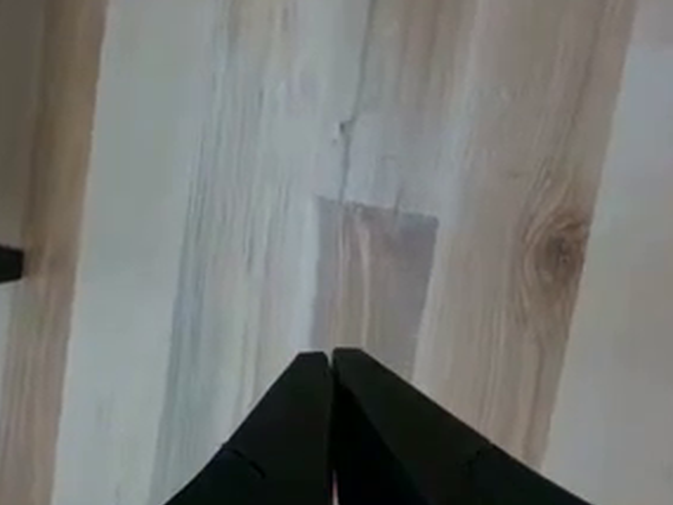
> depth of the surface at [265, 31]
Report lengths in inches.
About 10.0in
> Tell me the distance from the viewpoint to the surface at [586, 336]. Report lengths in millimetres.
About 235mm
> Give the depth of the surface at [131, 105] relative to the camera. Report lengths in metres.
About 0.271m
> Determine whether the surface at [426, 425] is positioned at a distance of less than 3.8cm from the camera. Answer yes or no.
No
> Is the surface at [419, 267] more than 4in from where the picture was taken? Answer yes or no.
Yes
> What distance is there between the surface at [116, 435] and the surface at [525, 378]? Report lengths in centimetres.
About 15.0cm
